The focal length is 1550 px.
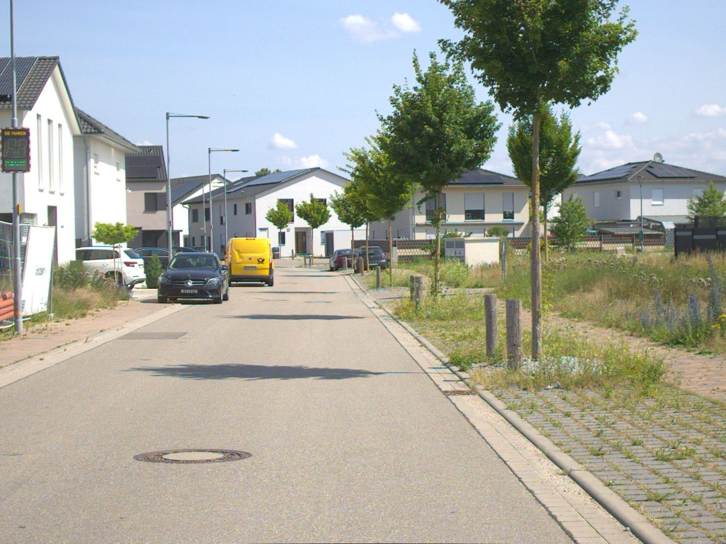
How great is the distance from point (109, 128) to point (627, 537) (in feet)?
172

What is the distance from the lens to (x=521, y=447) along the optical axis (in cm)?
1206

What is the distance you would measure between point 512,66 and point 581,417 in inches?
232

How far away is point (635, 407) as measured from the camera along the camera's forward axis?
14011 millimetres

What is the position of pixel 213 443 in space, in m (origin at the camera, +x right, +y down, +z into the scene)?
(-1.18, 1.34, 12.22)

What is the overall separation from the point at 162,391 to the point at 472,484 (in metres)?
7.03

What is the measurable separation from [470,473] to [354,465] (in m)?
0.86

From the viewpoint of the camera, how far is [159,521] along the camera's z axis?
8.67 m

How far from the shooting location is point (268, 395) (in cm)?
1610

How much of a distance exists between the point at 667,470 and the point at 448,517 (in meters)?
2.13

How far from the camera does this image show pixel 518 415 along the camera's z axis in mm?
14052

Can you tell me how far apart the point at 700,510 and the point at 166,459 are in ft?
13.5

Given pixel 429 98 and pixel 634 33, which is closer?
pixel 634 33

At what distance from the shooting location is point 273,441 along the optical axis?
481 inches

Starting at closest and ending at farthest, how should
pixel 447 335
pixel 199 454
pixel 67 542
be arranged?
pixel 67 542 → pixel 199 454 → pixel 447 335

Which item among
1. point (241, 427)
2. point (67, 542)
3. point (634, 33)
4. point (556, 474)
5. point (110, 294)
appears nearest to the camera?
point (67, 542)

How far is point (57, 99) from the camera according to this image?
48.0 metres

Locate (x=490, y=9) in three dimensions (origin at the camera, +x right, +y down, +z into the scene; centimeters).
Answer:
(148, -305, 1811)

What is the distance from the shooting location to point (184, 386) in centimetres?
1711

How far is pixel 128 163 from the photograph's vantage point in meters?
65.9

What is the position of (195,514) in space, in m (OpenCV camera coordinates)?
(-0.96, 1.39, 8.94)

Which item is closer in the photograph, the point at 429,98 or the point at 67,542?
the point at 67,542

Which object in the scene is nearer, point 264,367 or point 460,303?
point 264,367
